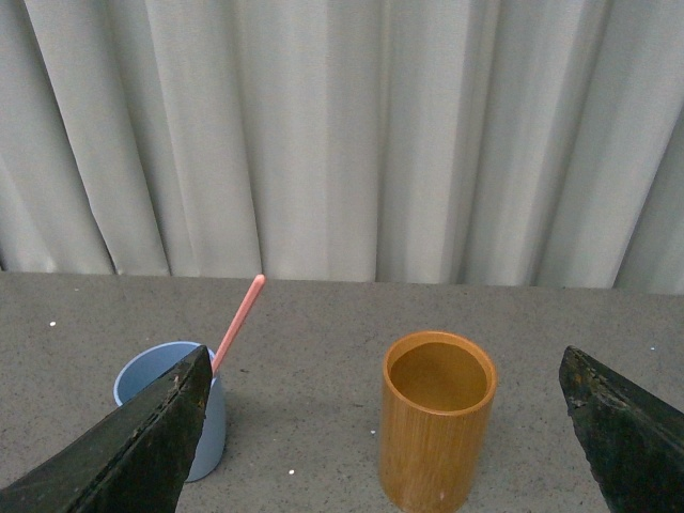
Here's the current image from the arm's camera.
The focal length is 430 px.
Taking the point at (206,393) as the reference, the tan-orange wooden cylinder holder located at (436,421) is farther away by 18.3 cm.
The camera is separated from the point at (88,348) by 51.4 cm.
Of the point at (342,177) and the point at (141,450), the one in front from the camera's view is the point at (141,450).
The distance from the camera to the point at (55,144) comes out to 54.6 cm.
Taking depth into account, the tan-orange wooden cylinder holder located at (436,421) and the point at (160,53) are 47.1 cm apart.
The vector from the point at (88,348) to the point at (206,393) has a length of 50.5 cm.
The camera depth at the point at (521,131) is 54.5 cm.
Looking through the camera, the point at (160,53) is about 47.2 cm away.
